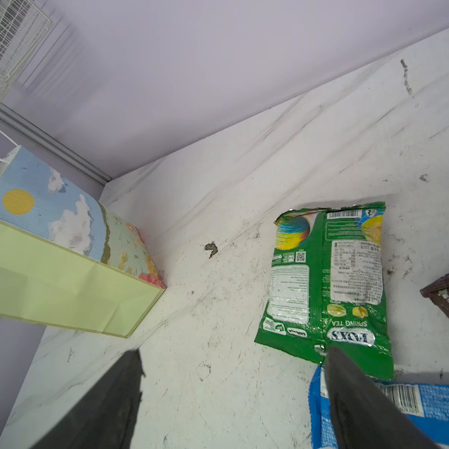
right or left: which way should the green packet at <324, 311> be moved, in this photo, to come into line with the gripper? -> left
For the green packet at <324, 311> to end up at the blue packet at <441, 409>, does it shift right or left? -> right
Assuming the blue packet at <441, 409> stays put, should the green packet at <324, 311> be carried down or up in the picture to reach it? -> down
